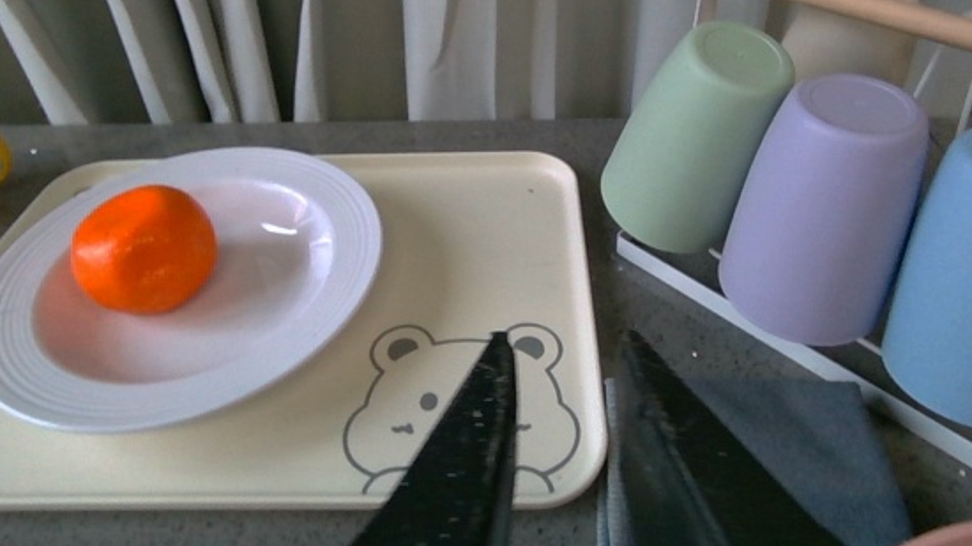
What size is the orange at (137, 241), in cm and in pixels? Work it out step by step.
Actual size ≈ 7.1 cm
Opposite edges: (112, 199), (177, 306)
Apparent size = sqrt((177 - 112)^2 + (306 - 199)^2) = 125 px
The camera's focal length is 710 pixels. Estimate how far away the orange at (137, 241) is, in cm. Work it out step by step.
Depth = focal length * actual size / apparent size = 710 * 7.1 / 125 = 40.3 cm
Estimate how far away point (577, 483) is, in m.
0.312
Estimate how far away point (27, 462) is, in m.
0.339
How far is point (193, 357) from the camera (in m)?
0.387
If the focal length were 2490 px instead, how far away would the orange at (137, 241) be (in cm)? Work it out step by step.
Depth = focal length * actual size / apparent size = 2490 * 7.1 / 125 = 141.4 cm
